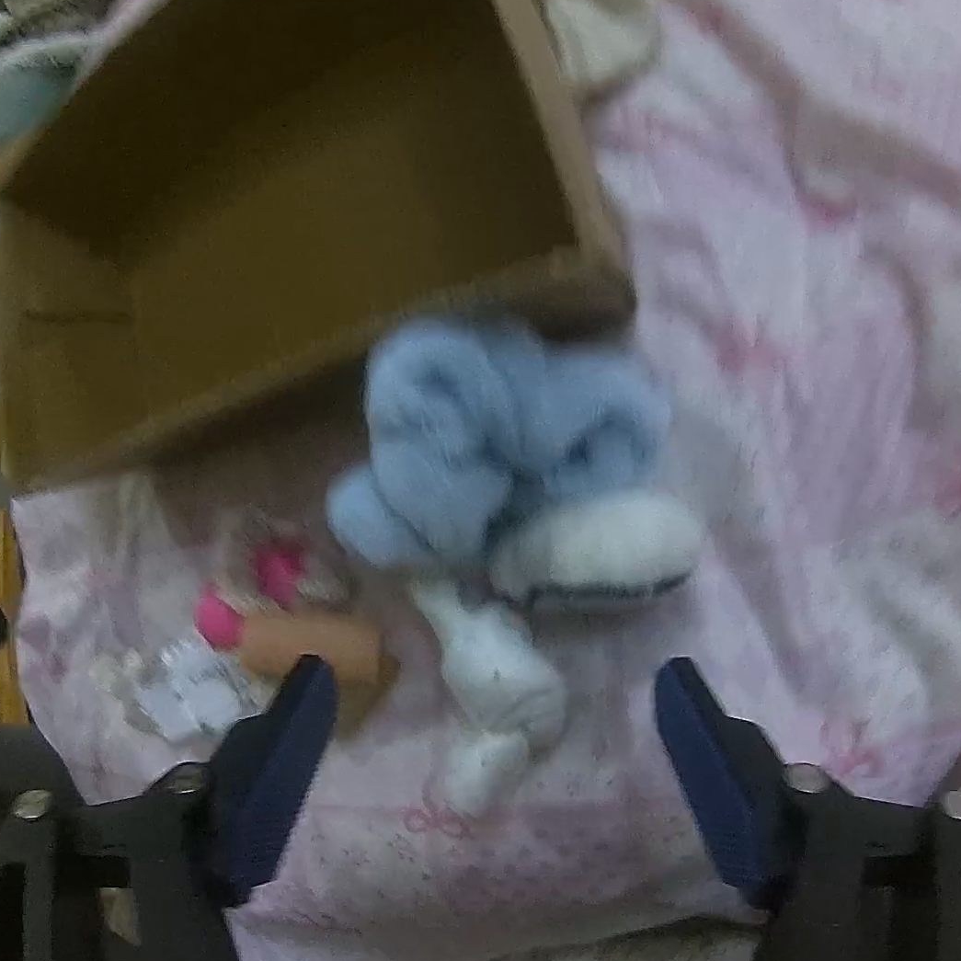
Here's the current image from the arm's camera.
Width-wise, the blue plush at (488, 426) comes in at 2.4 inches.
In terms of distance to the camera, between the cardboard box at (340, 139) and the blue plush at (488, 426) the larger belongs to the cardboard box.
